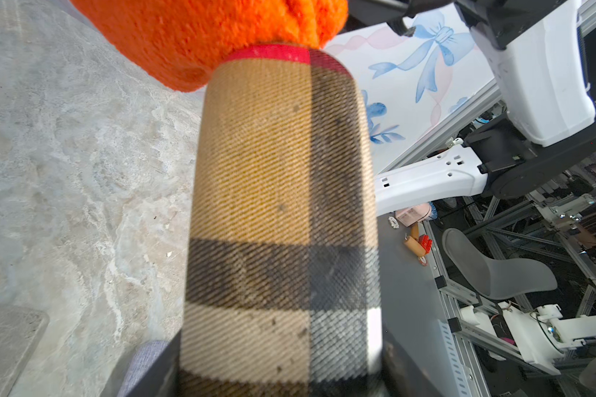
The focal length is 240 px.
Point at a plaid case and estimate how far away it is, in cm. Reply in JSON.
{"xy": [282, 329], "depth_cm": 6.0}
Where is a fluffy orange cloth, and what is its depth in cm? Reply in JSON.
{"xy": [178, 13], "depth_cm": 8.1}
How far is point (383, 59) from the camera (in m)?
0.550
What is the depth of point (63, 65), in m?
0.441
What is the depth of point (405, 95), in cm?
60.4
